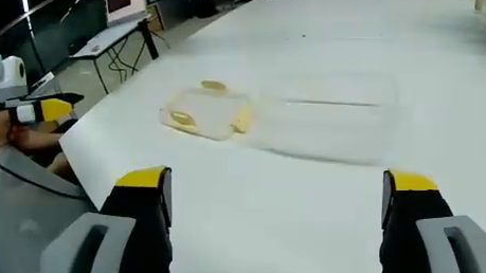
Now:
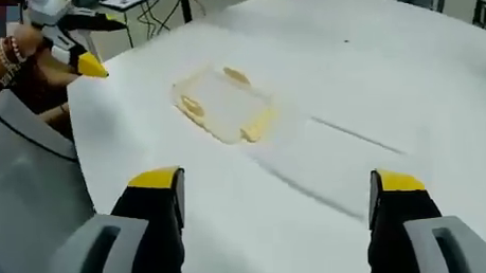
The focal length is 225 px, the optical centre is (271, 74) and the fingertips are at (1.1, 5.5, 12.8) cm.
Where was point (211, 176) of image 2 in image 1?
[209, 169]
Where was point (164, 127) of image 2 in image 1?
[161, 144]
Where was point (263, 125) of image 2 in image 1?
[247, 117]
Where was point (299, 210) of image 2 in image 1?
[301, 172]
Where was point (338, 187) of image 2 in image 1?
[332, 145]
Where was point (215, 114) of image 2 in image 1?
[204, 120]
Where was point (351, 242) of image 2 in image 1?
[352, 188]
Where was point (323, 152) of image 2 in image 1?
[307, 123]
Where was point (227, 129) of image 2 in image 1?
[217, 129]
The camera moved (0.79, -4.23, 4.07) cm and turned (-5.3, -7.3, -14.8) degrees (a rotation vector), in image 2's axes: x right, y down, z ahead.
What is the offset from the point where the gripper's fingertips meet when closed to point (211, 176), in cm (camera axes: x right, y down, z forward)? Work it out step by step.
Match in image 1: (209, 169)
Lens distortion: too large to triangulate
Depth ≈ 24.2 cm
Right of the camera ≈ -7.3 cm
Down from the camera ≈ 12.2 cm
From the fingertips = (right, down, depth) - fingertips = (-7.3, 12.2, 24.2) - (1.1, 5.5, 12.8) = (-8.4, 6.7, 11.4) cm
Is that point where the fingertips would close? no
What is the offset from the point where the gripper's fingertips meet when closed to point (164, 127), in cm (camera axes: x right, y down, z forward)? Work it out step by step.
Match in image 1: (161, 144)
Lens distortion: large, but it mostly cancels out here
With the camera's turn undone = (161, 144) rotated by (5.3, 7.3, 14.8) degrees = (186, 94)
Disparity in y = 94 - 127 = -33 px
Pixels from centre = 94 - 74 = 20 px
Depth = (focal length × move down - pixels from centre × move ahead) / disparity = (225 × (-4.23) - 20 × 4.07) / (-33) = (-951.75 - 81.4) / (-33) = -1033.15 / (-33) = 31.3 cm
Right of the camera ≈ -16.7 cm
Down from the camera ≈ 8.2 cm
From the fingertips = (right, down, depth) - fingertips = (-16.7, 8.2, 31.3) - (1.1, 5.5, 12.8) = (-17.8, 2.7, 18.5) cm
Is that point where the fingertips would close? no
